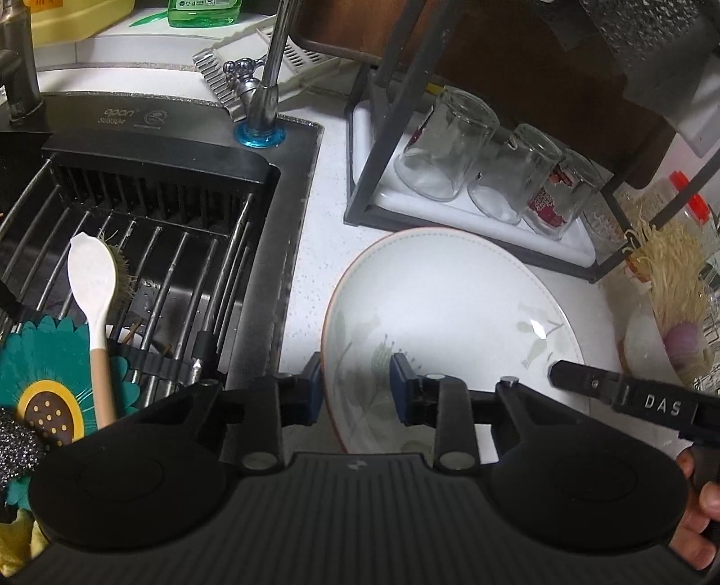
Point to the plate. (450, 315)
Q: distance between the point at (527, 308) and the point at (261, 110)? Measure in centimetres. Reply in plain English. Going straight from the point at (527, 308) to the point at (261, 110) covers 25.9 cm.
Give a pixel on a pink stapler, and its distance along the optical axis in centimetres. I can't spot any pink stapler.
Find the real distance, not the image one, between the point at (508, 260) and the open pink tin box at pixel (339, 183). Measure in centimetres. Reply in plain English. This photo doesn't show any open pink tin box.
Tell me the distance from the viewpoint to the dark sink at pixel (180, 279). Measure in centimetres. Reply in plain English. Relative to the camera, the dark sink at pixel (180, 279) sits at a depth of 26.5 cm.
What's the z-distance of the point at (592, 334) from the camera? Measure in centimetres. Reply in plain English. Measured from the camera, the point at (592, 334) is 27.7 cm away.
